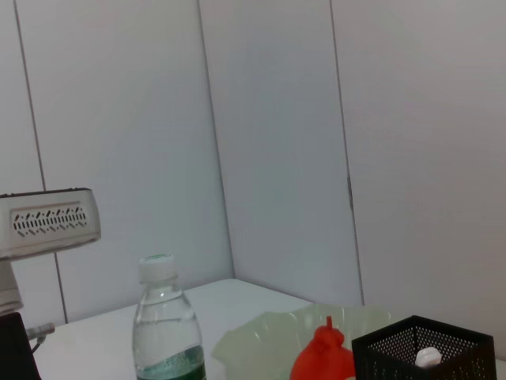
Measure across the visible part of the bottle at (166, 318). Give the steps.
True span ~ 5.4 cm
Edge pixels: (133, 322), (195, 316)
Span in pixels = sqrt((195 - 133)**2 + (322 - 316)**2) = 62 px
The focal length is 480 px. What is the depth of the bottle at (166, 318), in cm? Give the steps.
Depth = focal length * true span / span in pixels = 480 * 5.4 / 62 = 41.8 cm
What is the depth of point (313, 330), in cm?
59.0
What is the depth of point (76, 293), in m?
0.866
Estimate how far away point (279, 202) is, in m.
0.843
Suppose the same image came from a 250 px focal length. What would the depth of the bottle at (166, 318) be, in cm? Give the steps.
Depth = focal length * true span / span in pixels = 250 * 5.4 / 62 = 21.8 cm
